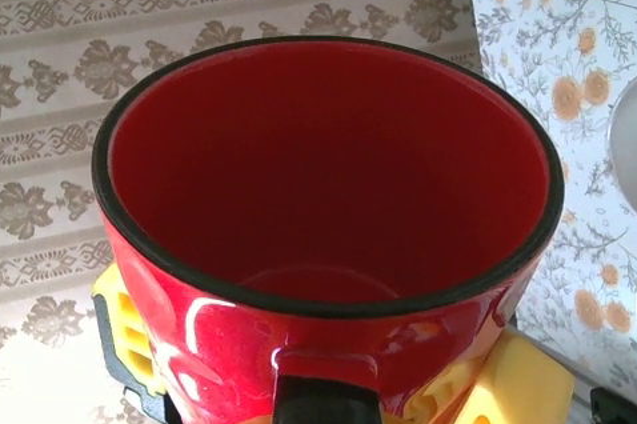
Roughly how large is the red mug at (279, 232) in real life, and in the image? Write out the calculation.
Actual size ≈ 8.1 cm
Endpoints: (113, 251), (561, 202)
Size in pixels = √((561 − 113)² + (251 − 202)²) = 451 px
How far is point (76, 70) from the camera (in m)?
0.601
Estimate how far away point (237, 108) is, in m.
0.135
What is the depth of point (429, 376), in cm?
9.3
